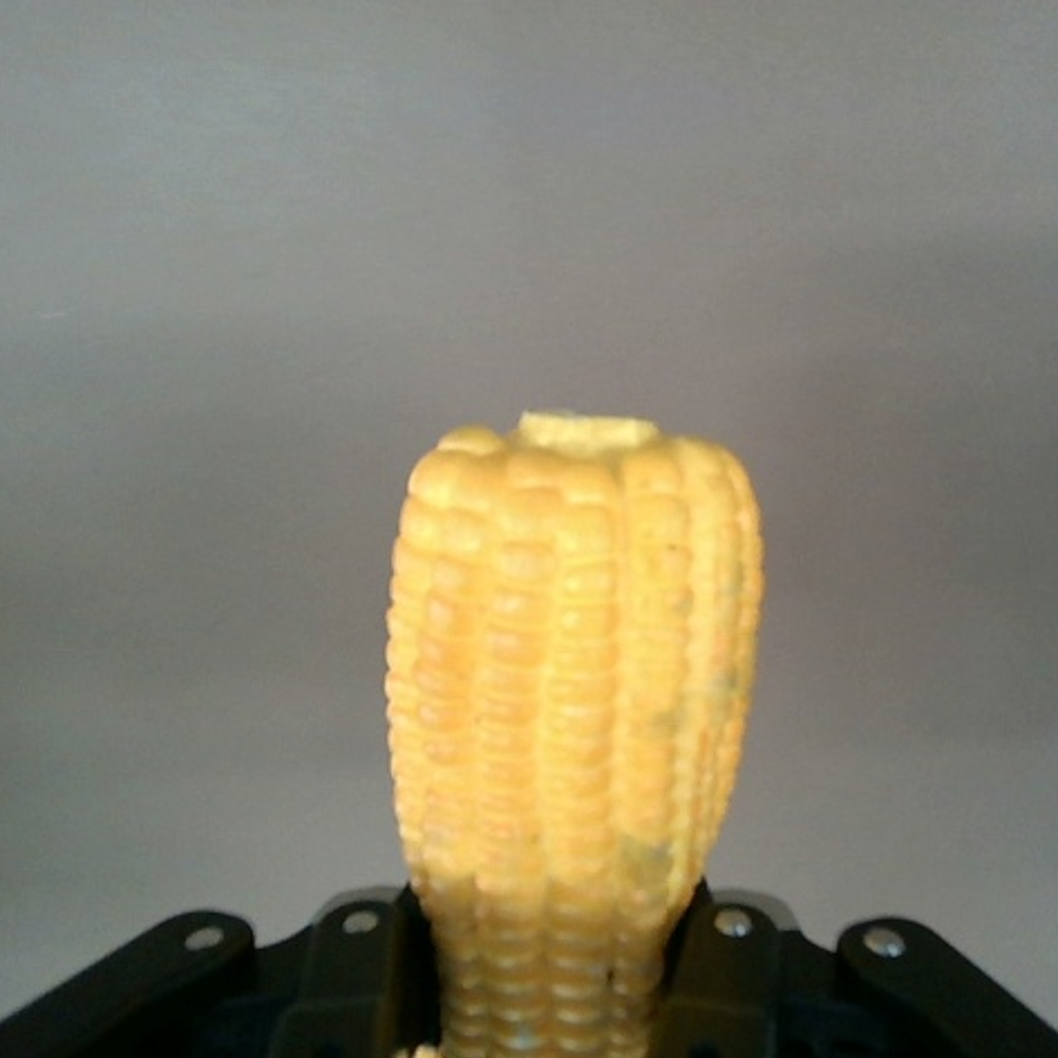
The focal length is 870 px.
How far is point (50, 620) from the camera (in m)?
0.375
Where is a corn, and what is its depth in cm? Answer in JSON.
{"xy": [573, 613], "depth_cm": 10.5}
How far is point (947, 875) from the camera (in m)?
0.398
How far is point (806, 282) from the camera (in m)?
0.298
